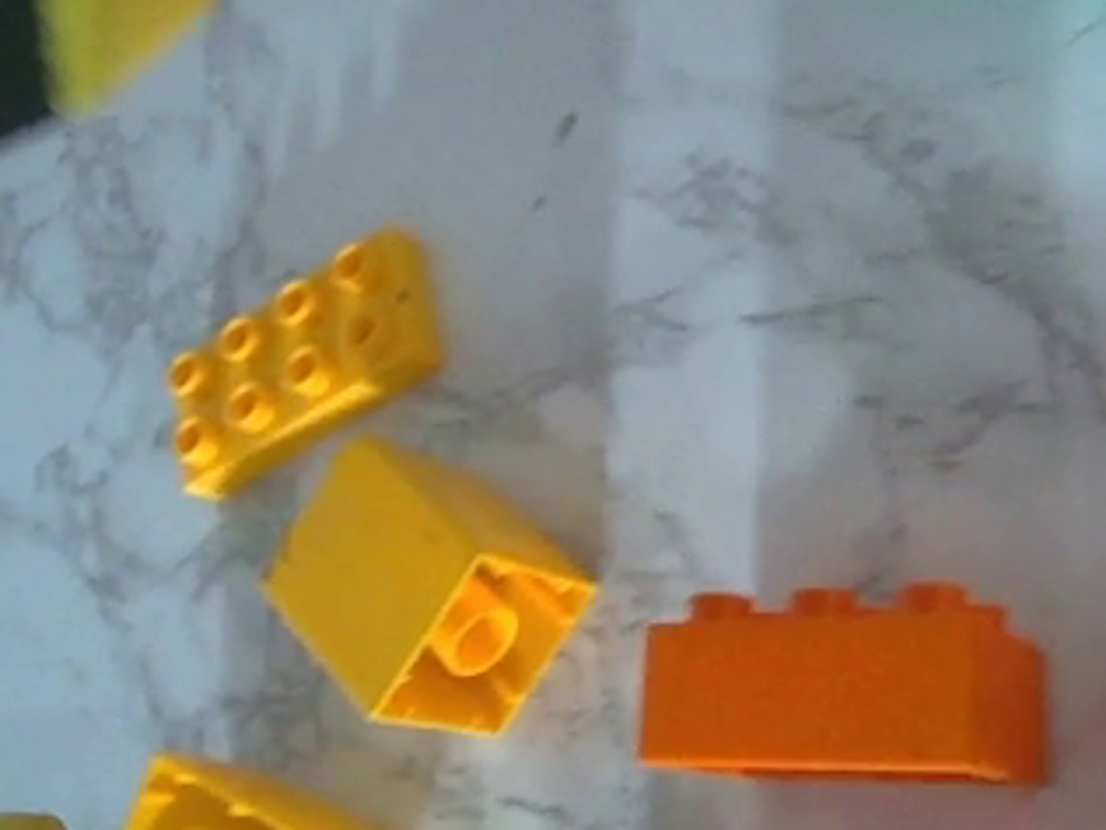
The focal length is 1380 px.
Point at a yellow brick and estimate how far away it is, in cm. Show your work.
Position in the image: (411, 579)
Edge pixels: (302, 517), (538, 674)
Span in pixels = sqrt((538 - 302)**2 + (674 - 517)**2) = 283 px
Physical span ~ 4.8 cm
Distance from the camera = focal length * physical span / span in pixels = 1380 * 4.8 / 283 = 23.4 cm
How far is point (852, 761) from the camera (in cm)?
17.1
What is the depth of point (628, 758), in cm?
22.3
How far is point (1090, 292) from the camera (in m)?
0.209
